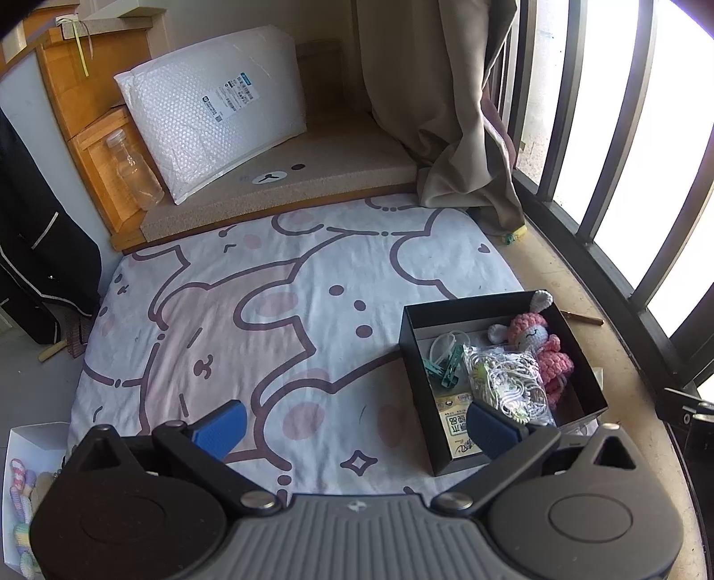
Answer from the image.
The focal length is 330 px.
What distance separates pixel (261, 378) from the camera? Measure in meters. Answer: Somewhere near 0.395 meters.
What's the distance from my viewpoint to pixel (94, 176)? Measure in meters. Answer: Somewhere near 0.435 meters.
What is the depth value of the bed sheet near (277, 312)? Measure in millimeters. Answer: About 456 millimeters from the camera.
